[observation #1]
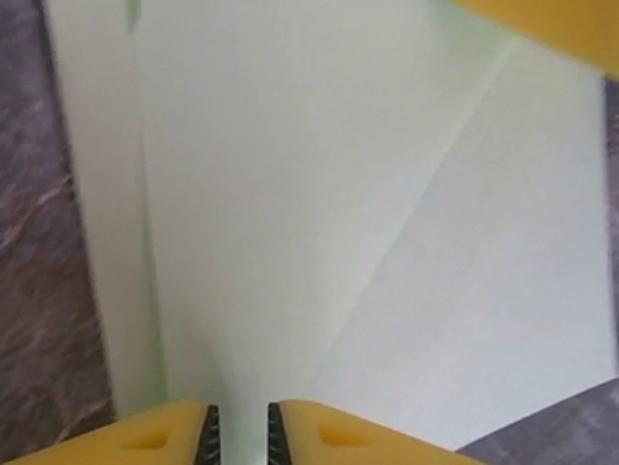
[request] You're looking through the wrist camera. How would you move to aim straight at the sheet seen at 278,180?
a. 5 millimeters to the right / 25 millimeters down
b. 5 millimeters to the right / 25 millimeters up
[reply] b.
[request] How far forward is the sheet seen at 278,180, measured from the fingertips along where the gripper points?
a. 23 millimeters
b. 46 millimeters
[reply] a.
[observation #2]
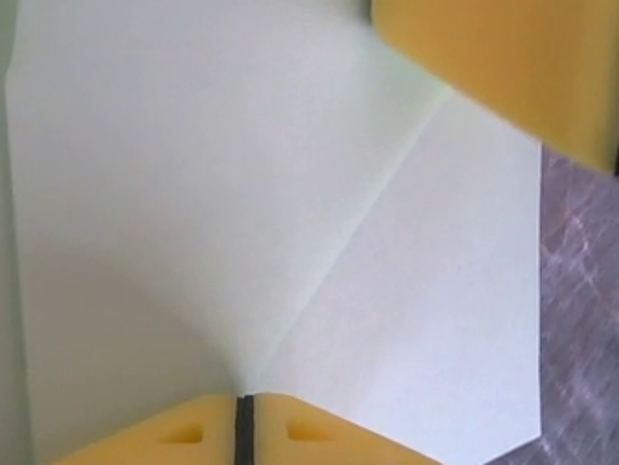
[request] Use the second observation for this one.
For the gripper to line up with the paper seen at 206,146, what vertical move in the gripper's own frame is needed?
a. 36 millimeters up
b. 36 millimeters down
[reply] a.
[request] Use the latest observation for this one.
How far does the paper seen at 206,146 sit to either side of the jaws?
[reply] 5 millimeters to the left
